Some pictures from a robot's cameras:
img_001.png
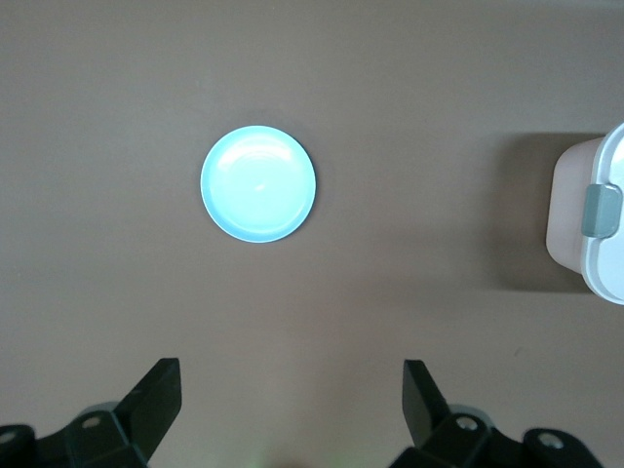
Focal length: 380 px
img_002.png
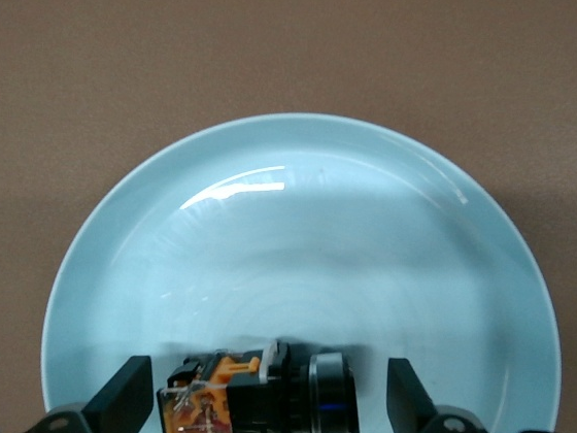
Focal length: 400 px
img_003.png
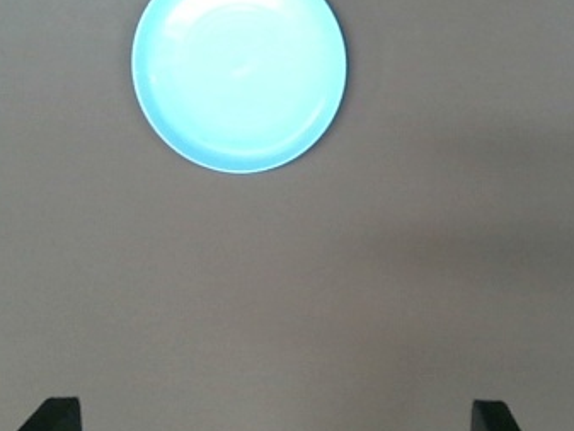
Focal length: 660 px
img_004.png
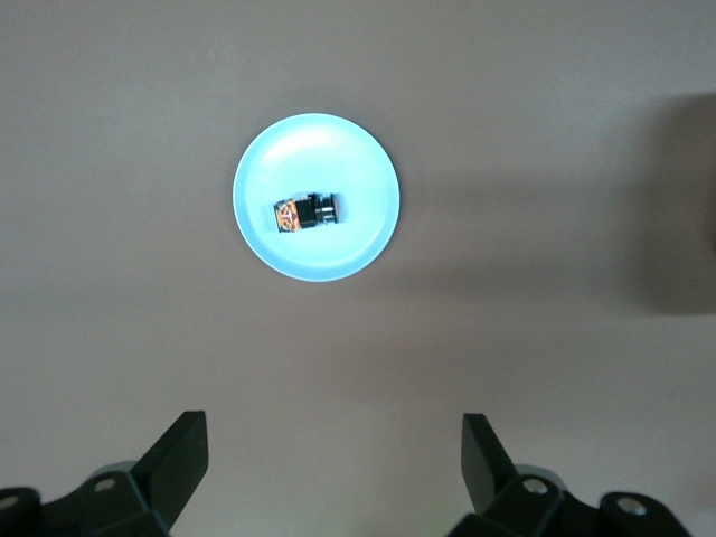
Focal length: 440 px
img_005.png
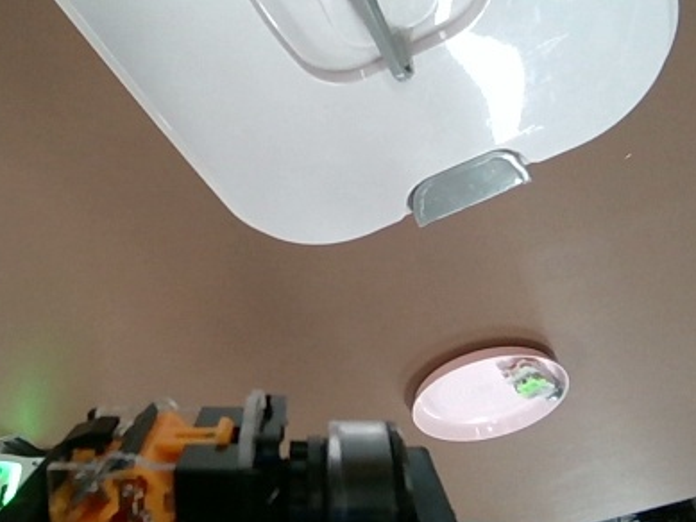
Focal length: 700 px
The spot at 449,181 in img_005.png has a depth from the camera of 370 mm.
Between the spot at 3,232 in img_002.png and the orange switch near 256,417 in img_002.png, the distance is 127 mm.
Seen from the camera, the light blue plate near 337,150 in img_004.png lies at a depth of 479 mm.
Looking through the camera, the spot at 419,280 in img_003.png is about 622 mm away.
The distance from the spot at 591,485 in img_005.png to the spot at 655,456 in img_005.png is 107 mm.
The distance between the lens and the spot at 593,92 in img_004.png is 469 mm.
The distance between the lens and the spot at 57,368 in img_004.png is 560 mm.
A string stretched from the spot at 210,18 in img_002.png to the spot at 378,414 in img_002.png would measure 169 mm.
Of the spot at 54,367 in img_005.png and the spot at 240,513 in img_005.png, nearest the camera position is the spot at 240,513 in img_005.png.
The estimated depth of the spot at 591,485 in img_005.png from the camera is 1106 mm.
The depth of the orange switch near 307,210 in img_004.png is 474 mm.
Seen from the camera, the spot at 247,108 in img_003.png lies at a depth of 589 mm.
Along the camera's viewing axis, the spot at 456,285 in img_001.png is 634 mm out.
